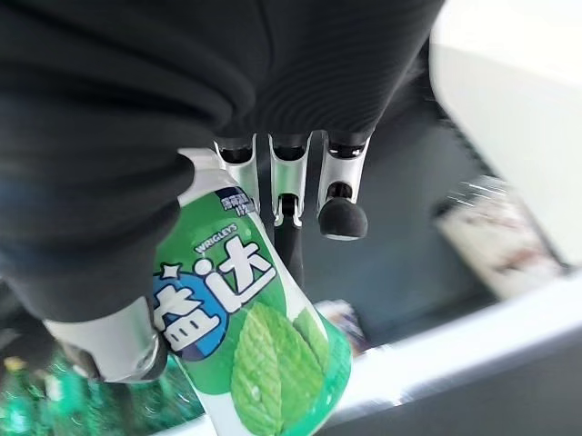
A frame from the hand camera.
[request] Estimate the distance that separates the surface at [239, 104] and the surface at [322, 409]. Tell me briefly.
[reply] About 92 mm apart.
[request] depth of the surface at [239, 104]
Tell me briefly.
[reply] Depth: 60 mm.
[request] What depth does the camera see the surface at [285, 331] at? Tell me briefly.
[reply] Its depth is about 93 mm.
